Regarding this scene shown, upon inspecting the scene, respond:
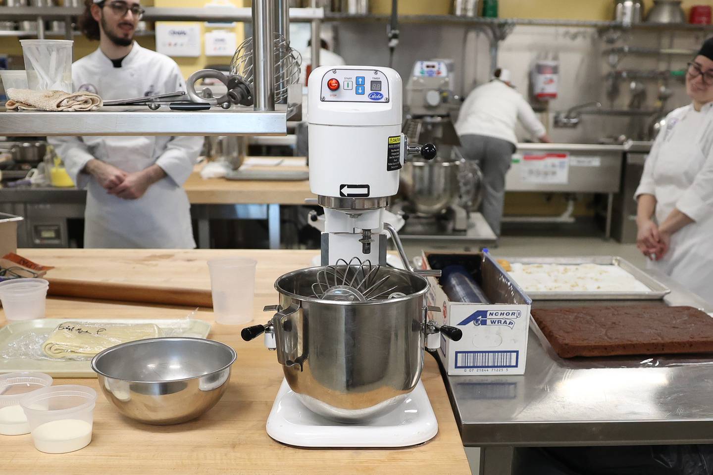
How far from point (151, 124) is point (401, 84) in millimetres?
457

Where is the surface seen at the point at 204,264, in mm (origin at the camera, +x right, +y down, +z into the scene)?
(-471, 85, 2004)

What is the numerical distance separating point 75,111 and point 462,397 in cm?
87

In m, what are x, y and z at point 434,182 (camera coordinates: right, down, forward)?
(0.37, -0.26, 3.04)

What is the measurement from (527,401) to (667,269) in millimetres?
1863

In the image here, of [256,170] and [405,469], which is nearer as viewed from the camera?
[405,469]

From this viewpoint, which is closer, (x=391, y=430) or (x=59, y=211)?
(x=391, y=430)

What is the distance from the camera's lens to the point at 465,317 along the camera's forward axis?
123 cm

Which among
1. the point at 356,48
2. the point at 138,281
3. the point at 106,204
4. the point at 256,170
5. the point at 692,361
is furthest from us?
the point at 356,48

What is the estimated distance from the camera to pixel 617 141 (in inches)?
255

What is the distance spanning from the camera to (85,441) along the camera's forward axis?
3.28 feet

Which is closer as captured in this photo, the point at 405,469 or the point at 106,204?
the point at 405,469

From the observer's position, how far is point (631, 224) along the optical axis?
6.12 metres

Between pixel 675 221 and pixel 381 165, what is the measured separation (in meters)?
1.89

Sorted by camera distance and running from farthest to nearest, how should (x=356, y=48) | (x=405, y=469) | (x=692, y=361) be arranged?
(x=356, y=48), (x=692, y=361), (x=405, y=469)

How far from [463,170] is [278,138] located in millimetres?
2742

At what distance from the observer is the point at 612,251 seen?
19.2ft

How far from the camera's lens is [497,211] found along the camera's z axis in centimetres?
567

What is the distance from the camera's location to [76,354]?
4.21 ft

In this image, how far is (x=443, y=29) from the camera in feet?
21.4

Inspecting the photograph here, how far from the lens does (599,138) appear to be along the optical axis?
22.2 feet

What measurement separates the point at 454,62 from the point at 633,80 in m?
1.85

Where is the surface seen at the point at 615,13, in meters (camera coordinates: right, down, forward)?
(2.59, -2.24, 6.47)
